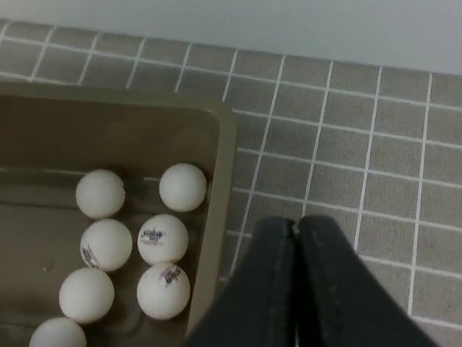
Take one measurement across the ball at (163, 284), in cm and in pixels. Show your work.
Physical span ≈ 4.0 cm
Opposite edges: (163, 263), (163, 319)
Span in the image = 319 - 263 = 56 px
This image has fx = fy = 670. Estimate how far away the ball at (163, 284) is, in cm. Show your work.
Distance = focal length * physical span / span in the image = 670 * 4.0 / 56 = 47.9 cm
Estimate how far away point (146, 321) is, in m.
0.525
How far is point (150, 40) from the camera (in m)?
0.692
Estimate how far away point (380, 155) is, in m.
0.605
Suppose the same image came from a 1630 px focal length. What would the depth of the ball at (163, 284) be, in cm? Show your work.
Distance = focal length * physical span / span in the image = 1630 * 4.0 / 56 = 116.4 cm
